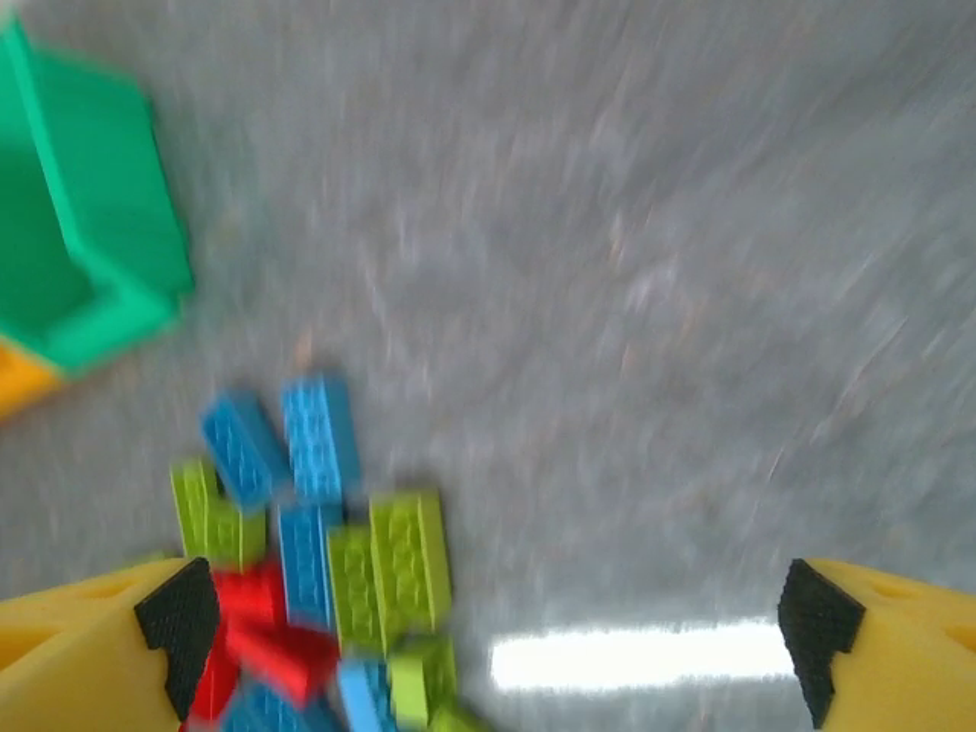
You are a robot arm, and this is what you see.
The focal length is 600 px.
I need to move sideways to line up with the red lego at <296, 659>, and the move is 11.3 cm to the left.
Along where the gripper points, the separation between its tips and the blue lego at <238, 433> is 23.1 cm.
In its own frame, the gripper should go toward the blue brick at <363, 690> by 6.9 cm to the left and 22.0 cm down.
The forward offset of the red lego at <296, 659> from the gripper's fingertips along the gripper's axis is 16.0 cm.
Along the tool axis, the blue brick at <363, 690> sits beyond the tool tip by 13.6 cm.
The sideways correction needed to align the end effector with the blue lego at <238, 433> is 15.3 cm to the left.
